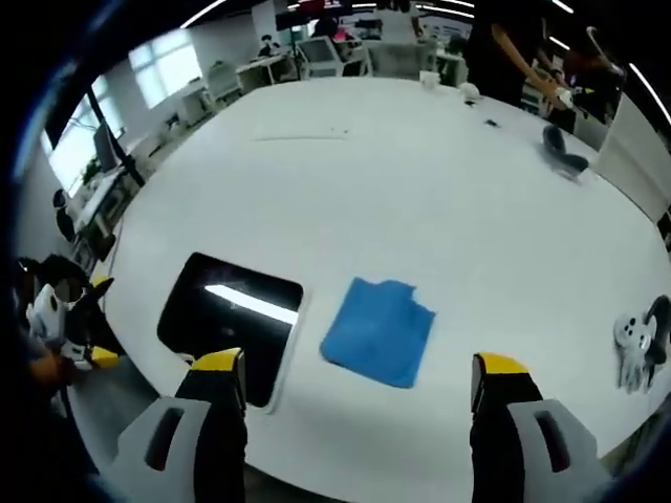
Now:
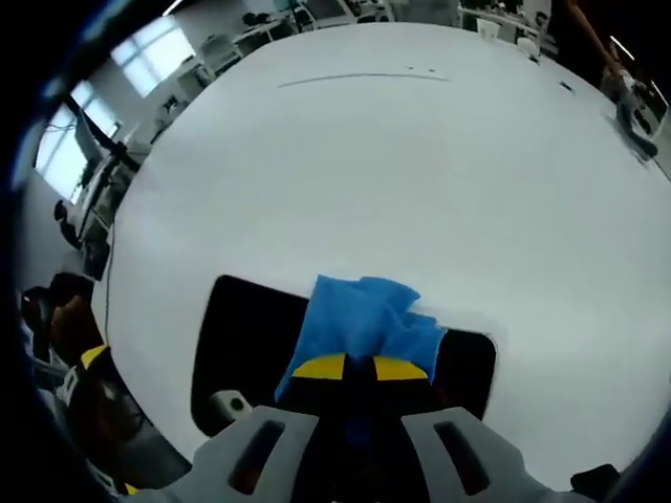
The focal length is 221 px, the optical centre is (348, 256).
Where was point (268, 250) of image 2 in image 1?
[216, 241]
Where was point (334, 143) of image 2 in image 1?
[261, 187]
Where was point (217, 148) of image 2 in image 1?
[202, 182]
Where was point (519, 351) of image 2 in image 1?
[326, 299]
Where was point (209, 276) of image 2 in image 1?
[185, 254]
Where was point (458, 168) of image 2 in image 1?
[319, 200]
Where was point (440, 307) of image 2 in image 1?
[282, 268]
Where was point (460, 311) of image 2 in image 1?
[291, 271]
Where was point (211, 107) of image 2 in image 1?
[203, 147]
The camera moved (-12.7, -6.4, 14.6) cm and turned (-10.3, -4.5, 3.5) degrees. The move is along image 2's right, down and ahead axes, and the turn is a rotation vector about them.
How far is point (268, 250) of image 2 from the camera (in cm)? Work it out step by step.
In image 1: (216, 241)
Lens distortion: too large to triangulate
Depth by eye ≈ 17.8 cm
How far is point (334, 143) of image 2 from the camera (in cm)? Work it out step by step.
In image 1: (261, 187)
Lens distortion: too large to triangulate
Depth by eye ≈ 21.0 cm
